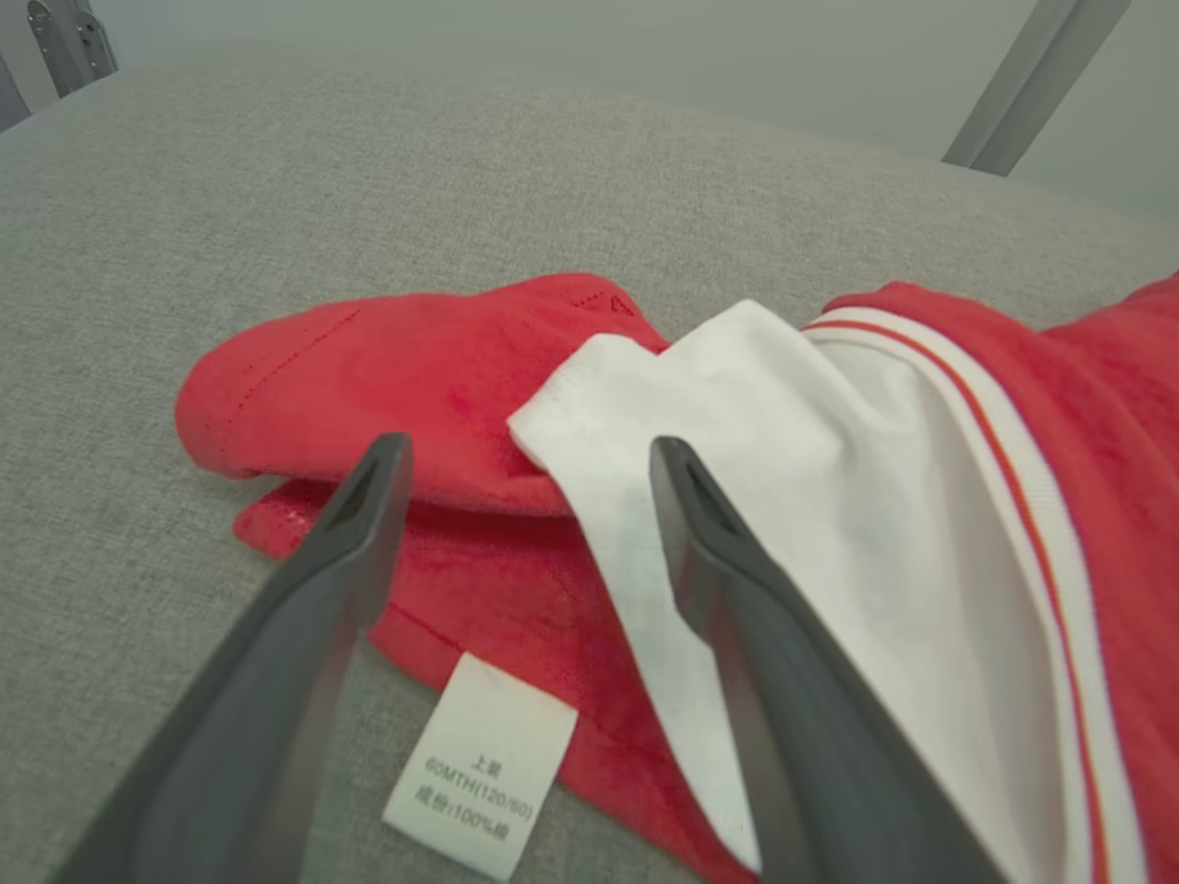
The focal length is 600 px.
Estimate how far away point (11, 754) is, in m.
0.117
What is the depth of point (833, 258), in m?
0.231
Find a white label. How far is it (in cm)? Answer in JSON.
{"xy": [479, 764], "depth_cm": 11.8}
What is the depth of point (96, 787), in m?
0.115
